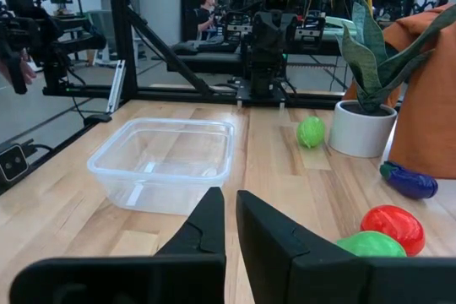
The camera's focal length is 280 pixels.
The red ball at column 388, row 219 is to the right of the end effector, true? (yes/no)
Yes.

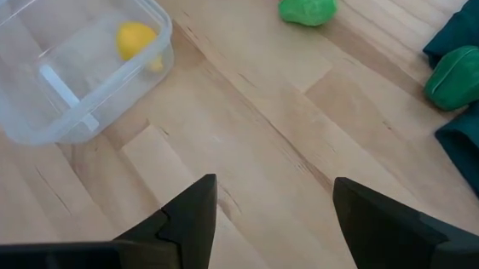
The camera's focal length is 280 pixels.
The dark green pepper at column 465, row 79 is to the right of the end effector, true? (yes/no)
Yes.

